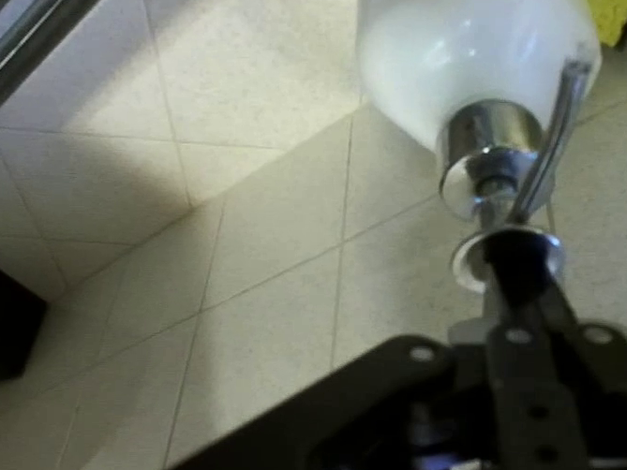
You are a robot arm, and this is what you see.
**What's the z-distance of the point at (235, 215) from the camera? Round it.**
I'd say 0.43 m.

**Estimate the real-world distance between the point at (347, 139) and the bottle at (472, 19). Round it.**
approx 0.20 m

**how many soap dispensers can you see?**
there is one soap dispenser.

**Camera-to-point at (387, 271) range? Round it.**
Depth: 0.31 m.

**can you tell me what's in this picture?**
a black gripper is at the metal pump of a white soap dispenser, with beige tiles behind it and a bit of something yellow in the top right corner.

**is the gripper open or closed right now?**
closed on the pump top

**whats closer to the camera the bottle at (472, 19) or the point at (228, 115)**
Closer: the bottle at (472, 19)

